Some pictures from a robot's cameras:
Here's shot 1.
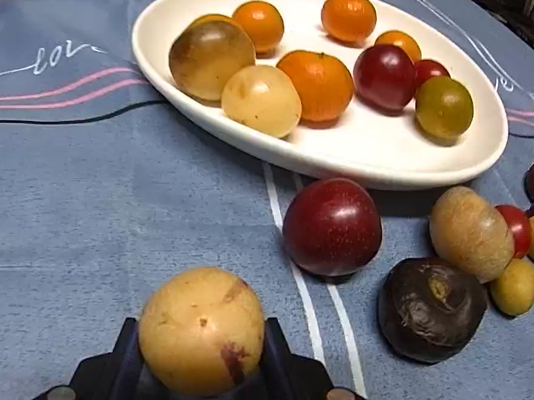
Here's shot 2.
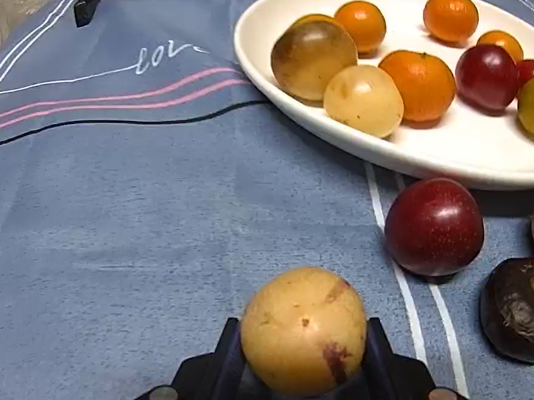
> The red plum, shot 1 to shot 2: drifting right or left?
Right.
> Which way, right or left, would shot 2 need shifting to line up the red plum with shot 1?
Left.
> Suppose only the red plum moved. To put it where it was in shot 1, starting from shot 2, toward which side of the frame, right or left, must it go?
Left.
